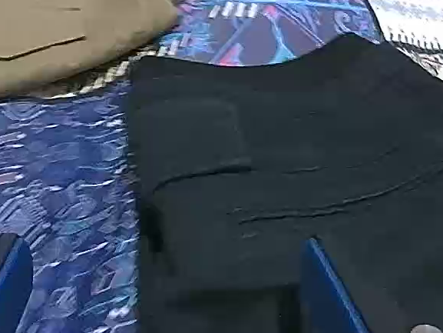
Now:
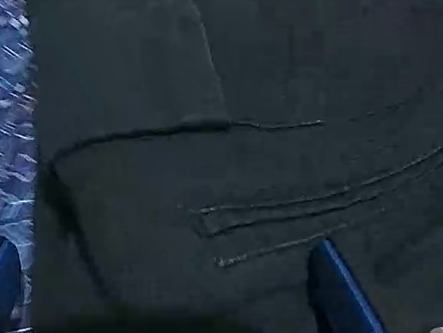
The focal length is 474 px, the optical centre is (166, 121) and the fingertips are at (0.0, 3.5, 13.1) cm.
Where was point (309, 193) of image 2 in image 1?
[318, 218]
